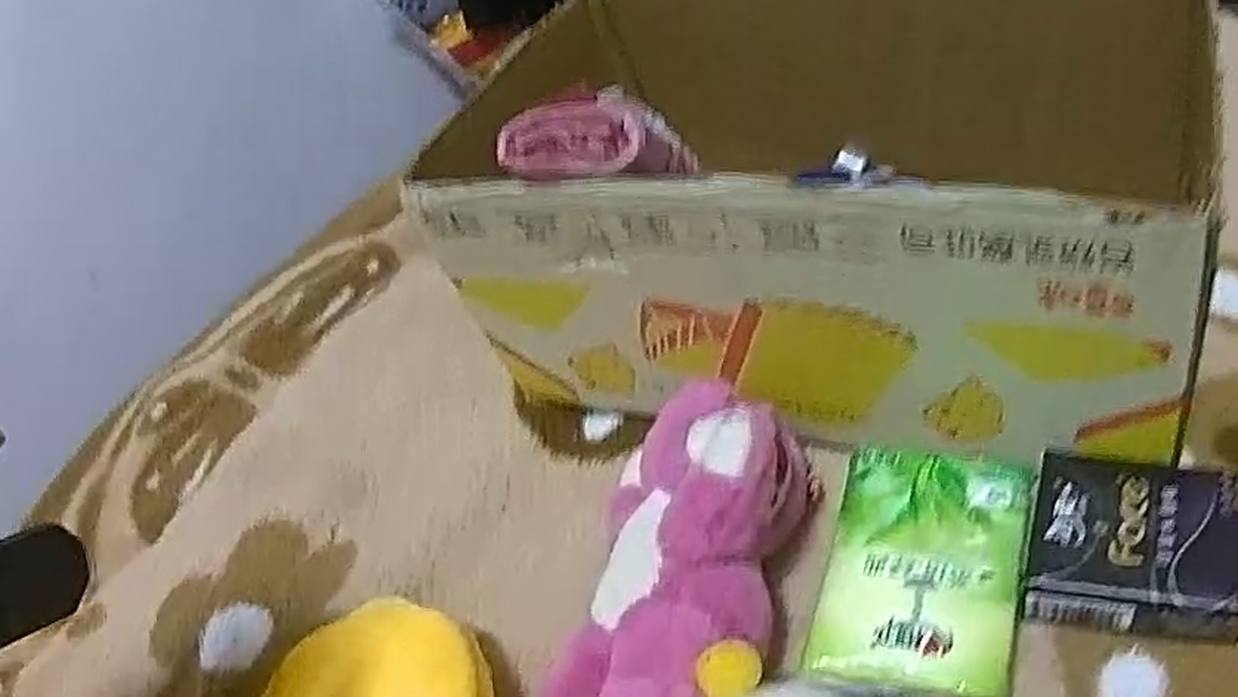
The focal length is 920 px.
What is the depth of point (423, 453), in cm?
35.3
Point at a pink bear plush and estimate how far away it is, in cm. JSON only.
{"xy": [713, 492], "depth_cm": 23.6}
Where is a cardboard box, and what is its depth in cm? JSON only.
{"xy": [1016, 304], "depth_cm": 21.7}
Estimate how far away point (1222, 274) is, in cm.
30.8
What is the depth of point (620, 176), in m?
0.232
